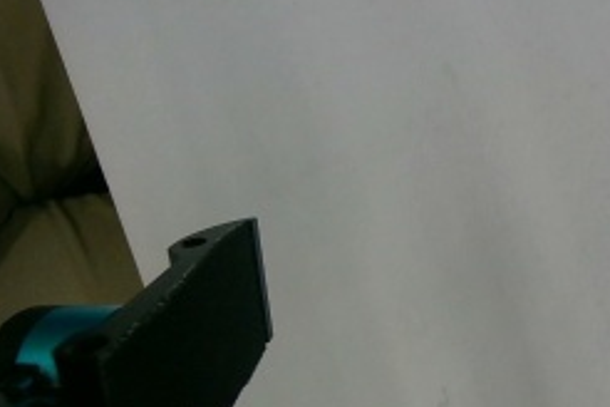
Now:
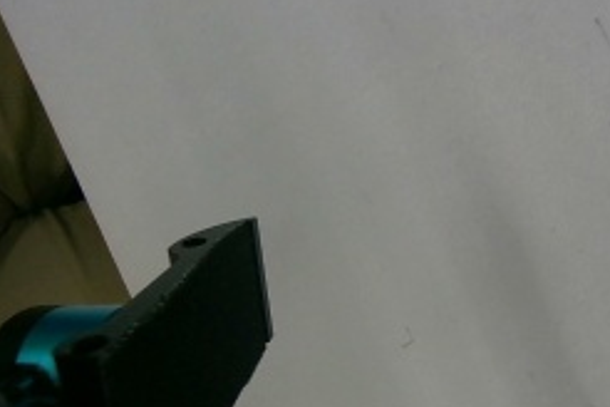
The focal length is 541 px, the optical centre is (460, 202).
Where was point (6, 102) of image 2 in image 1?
[19, 89]
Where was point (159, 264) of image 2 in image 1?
hidden
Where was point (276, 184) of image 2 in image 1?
[324, 228]
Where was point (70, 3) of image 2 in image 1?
[122, 17]
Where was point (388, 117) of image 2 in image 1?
[444, 171]
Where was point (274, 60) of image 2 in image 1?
[331, 100]
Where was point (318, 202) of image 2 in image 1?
[366, 250]
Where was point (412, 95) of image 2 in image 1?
[471, 151]
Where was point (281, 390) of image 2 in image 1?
out of view
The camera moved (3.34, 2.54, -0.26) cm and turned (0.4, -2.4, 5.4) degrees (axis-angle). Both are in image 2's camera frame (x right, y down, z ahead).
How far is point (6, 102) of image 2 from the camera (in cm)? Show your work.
In image 1: (19, 89)
Lens distortion: small
Corrected for the turn = (19, 89) rotated by (-0.4, 2.4, -5.4) degrees = (48, 136)
Parallax in x = 48 − 6 = 42 px
Pixels from centre = 48 − 460 = -412 px
Depth = (focal length × move right − pixels from centre × move ahead) ÷ parallax = (541 × 3.34 − (-412) × (-0.26)) ÷ 42 = (1806.94 − 107.12) ÷ 42 = 1699.82 ÷ 42 = 40.5 cm
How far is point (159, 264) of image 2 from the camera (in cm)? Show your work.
In image 1: hidden, so can't triangulate
Estimated depth ≈ 23.7 cm
